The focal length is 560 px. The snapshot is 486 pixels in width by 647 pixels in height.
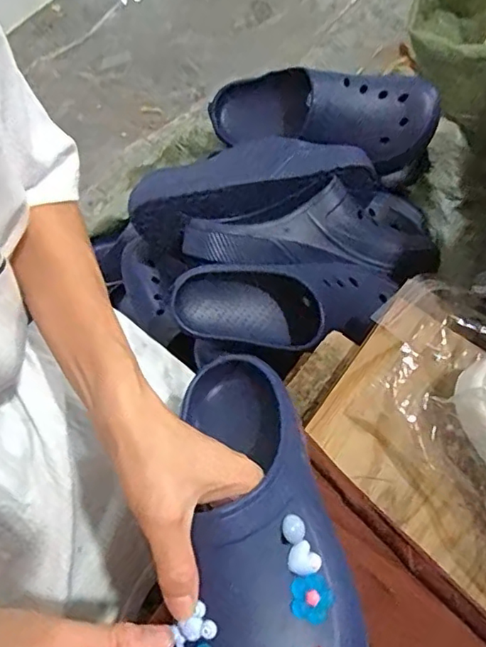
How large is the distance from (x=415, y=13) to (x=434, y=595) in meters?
1.07

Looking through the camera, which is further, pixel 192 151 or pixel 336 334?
pixel 192 151

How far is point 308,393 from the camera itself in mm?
465

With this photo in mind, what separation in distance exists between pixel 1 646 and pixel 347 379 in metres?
0.29

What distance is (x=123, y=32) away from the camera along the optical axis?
5.558 feet

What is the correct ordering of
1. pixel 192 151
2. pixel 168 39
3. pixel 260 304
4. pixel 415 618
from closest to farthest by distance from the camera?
pixel 415 618, pixel 260 304, pixel 192 151, pixel 168 39

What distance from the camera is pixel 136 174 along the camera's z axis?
100.1cm

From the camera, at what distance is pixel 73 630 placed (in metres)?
0.27

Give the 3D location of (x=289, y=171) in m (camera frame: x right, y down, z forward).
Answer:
(0.058, -0.185, 0.702)

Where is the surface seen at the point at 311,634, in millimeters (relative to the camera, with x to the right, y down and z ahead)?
(36, 164, 282)

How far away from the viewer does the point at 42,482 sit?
423mm

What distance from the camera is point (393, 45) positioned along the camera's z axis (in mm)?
1626

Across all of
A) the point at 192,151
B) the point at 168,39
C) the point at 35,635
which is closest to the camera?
the point at 35,635

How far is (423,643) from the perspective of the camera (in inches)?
14.32

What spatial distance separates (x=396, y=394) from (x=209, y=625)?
0.22 meters

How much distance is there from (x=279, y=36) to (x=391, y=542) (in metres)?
1.54

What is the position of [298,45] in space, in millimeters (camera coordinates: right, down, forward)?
(150, -748, 1573)

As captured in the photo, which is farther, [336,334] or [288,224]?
[288,224]

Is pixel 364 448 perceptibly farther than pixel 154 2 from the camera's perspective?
No

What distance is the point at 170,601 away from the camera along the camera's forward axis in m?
0.28

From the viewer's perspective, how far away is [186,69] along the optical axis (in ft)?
5.25

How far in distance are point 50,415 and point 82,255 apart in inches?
5.23

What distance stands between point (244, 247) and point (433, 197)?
1.413 ft
